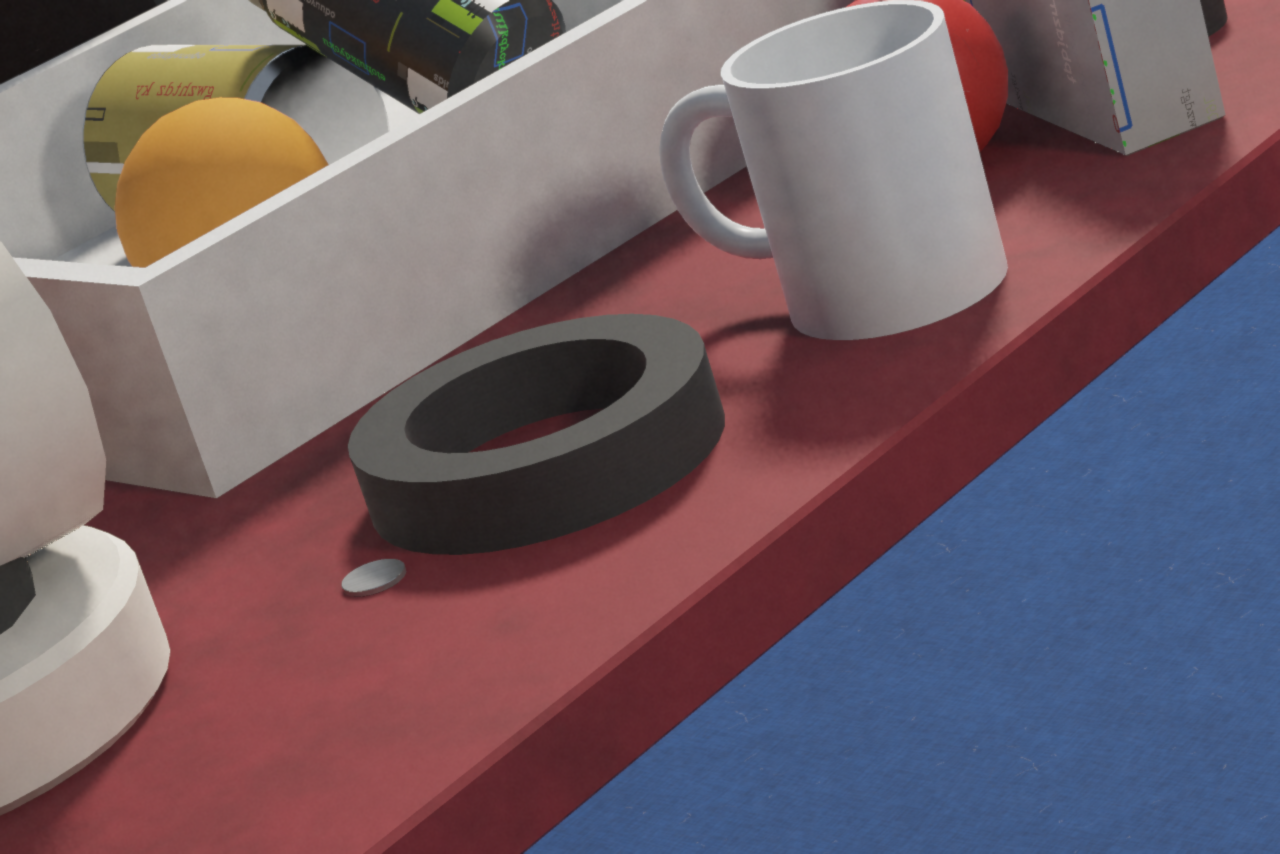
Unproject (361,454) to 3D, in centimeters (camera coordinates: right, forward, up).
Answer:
(-8.3, 95.7, -0.8)

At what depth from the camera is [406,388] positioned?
39.27 inches

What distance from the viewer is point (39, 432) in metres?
0.86

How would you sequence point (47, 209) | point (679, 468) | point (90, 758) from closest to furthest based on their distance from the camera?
point (90, 758), point (679, 468), point (47, 209)

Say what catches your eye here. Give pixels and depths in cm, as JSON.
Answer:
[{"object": "mug", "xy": [851, 170], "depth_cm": 97.0}, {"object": "coin", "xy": [373, 577], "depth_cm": 92.7}]

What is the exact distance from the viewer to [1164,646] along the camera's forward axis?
7.698ft

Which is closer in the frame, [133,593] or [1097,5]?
[133,593]

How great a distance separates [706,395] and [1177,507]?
1.65m

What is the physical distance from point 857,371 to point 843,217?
48 millimetres

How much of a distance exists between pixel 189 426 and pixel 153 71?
0.915ft

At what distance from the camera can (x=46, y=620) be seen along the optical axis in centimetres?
87.8

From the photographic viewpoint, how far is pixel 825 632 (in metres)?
2.52

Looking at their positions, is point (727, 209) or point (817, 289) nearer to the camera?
point (817, 289)

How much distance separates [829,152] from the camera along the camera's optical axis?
969 mm

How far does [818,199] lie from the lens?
977mm

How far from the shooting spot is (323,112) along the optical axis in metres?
1.22

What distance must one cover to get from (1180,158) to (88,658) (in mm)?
410

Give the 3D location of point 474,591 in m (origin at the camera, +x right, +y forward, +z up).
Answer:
(-0.047, 0.903, -0.046)
